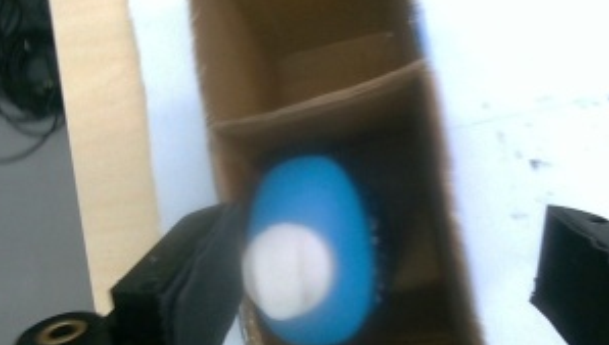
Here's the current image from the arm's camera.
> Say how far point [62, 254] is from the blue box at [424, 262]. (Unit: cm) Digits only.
109.1
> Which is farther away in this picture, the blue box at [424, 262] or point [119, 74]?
point [119, 74]
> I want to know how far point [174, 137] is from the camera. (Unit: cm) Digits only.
39.5
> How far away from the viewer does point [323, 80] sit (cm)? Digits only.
36.5
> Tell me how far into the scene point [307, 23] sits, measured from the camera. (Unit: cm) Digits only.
33.0
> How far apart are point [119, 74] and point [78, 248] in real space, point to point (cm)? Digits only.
86.8
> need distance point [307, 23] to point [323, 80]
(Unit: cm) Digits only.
5.0
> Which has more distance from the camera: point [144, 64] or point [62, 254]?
point [62, 254]
